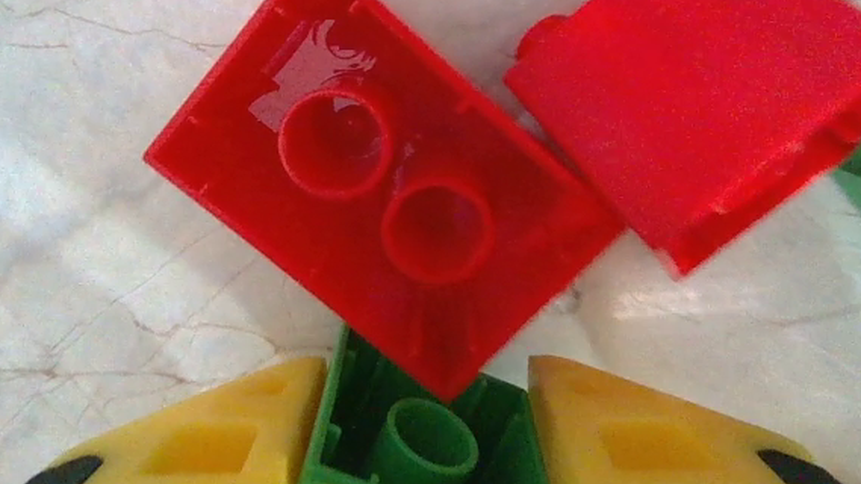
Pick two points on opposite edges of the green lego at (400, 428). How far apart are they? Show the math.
Physical size ≈ 2.7 cm
Edge pixels: (313, 428), (533, 428)
Size in pixels = 533 - 313 = 220 px
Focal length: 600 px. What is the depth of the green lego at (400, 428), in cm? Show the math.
Depth = focal length × physical size / size in pixels = 600 × 2.7 / 220 = 7.4 cm
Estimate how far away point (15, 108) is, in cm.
9.0
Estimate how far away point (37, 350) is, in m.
0.100
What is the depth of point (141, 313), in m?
0.098
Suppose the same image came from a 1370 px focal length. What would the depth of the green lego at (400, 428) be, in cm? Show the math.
Depth = focal length × physical size / size in pixels = 1370 × 2.7 / 220 = 16.8 cm
